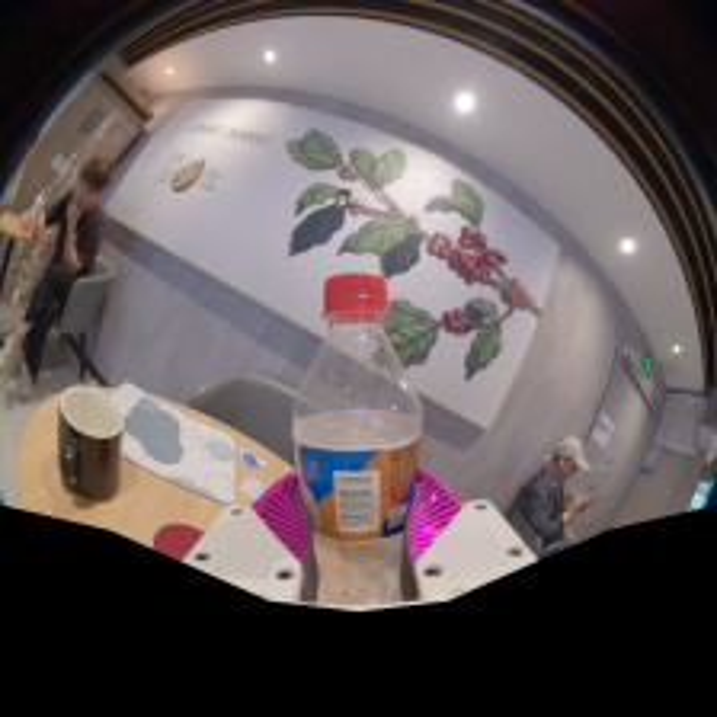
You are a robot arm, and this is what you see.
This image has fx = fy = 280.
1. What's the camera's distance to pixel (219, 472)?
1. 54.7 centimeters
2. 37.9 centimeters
2
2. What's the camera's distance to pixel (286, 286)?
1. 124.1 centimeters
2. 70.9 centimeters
1
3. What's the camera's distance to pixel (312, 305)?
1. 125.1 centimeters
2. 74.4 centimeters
1
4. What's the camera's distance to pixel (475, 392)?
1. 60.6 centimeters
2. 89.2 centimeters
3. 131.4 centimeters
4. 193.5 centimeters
3
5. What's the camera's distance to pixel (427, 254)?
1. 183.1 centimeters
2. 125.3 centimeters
2
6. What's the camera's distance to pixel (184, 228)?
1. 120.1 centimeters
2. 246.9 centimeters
1
